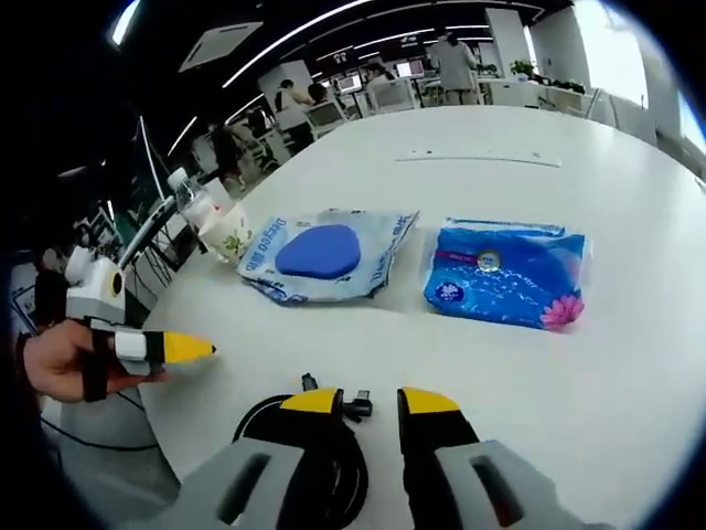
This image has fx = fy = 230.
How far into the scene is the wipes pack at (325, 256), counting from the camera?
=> Approximately 23.6 cm.
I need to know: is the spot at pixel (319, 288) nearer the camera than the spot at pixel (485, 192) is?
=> Yes.
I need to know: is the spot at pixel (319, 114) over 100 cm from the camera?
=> Yes.
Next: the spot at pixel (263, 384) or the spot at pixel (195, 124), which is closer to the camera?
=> The spot at pixel (263, 384).
